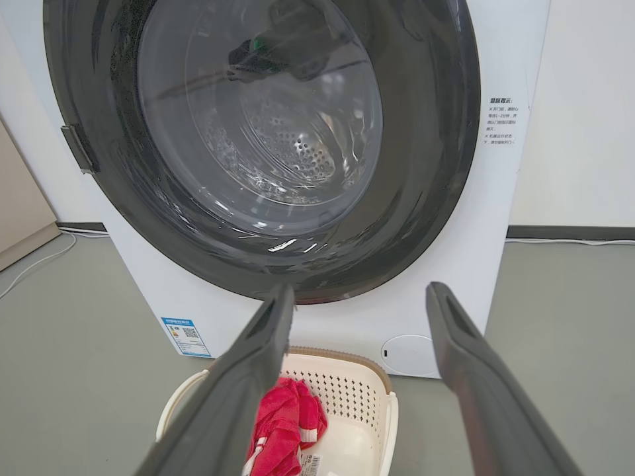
Along the viewing direction, how far away is point (110, 300) in cm? 92.8
In terms of depth, which comes first from the camera: point (607, 76) or point (387, 414)? point (387, 414)
Say how much deeper point (557, 259) sits than point (360, 322). (Unit: cm) 22.5
Depth estimate for point (413, 443), please. (Unit: cm) 49.4
What's the distance to point (267, 200) from the camera position in cm? 46.7
how far is point (557, 259) from point (110, 300) in real life
(Unit: cm) 118.1
